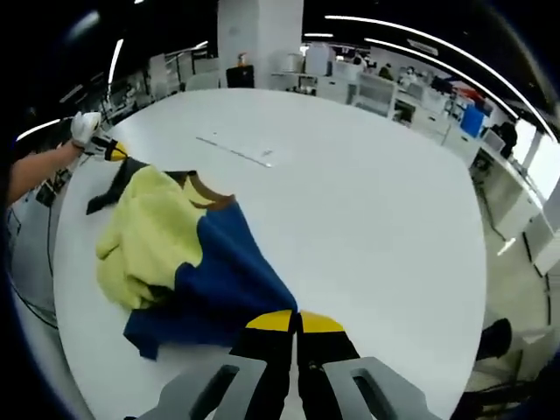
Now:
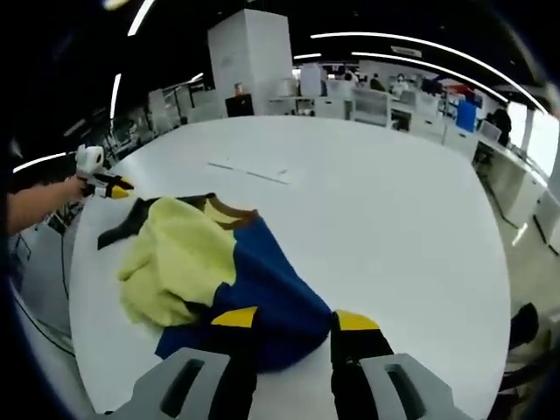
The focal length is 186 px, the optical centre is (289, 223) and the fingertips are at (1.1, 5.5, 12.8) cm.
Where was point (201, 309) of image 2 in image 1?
[165, 292]
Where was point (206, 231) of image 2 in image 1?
[180, 212]
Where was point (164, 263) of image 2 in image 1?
[133, 243]
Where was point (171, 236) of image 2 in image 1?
[146, 216]
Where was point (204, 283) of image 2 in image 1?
[168, 266]
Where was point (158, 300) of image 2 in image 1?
[128, 280]
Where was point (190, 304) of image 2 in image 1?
[152, 286]
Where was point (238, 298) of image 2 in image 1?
[201, 284]
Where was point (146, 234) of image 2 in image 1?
[124, 208]
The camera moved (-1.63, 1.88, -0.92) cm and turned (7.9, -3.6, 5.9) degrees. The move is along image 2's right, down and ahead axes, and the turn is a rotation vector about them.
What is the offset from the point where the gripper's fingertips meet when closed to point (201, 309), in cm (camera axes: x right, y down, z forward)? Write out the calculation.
Match in image 1: (165, 292)
Lens distortion: too large to triangulate
Depth by eye ≈ 14.7 cm
Right of the camera ≈ -8.2 cm
Down from the camera ≈ 8.0 cm
From the fingertips = (right, down, depth) − fingertips = (-8.2, 8.0, 14.7) − (1.1, 5.5, 12.8) = (-9.3, 2.5, 1.9) cm
If I closed now, would that point be between the fingertips? no
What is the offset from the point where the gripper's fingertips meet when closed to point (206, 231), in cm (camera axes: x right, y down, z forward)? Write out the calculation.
Match in image 1: (180, 212)
Lens distortion: large, but it has little effect on this depth
Corrected for the turn = (180, 212) rotated by (-7.9, 3.6, -5.9) degrees = (195, 248)
Disparity in y = 248 − 231 = 17 px
Pixels from centre = 248 − 223 = 25 px
Depth = (focal length × move down − pixels from centre × move ahead) / disparity = (186 × 1.88 − 25 × (-0.92)) / 17 = (349.68 − (-23)) / 17 = 372.68 / 17 = 21.9 cm
Right of the camera ≈ -10.4 cm
Down from the camera ≈ 1.0 cm
From the fingertips = (right, down, depth) − fingertips = (-10.4, 1.0, 21.9) − (1.1, 5.5, 12.8) = (-11.5, -4.5, 9.1) cm
If I closed now, would that point be between the fingertips? no
